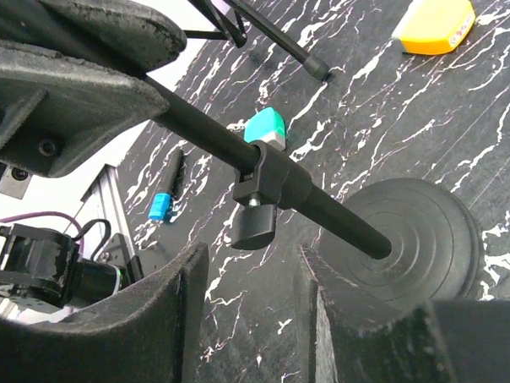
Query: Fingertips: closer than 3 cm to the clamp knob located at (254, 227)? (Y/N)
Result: Y
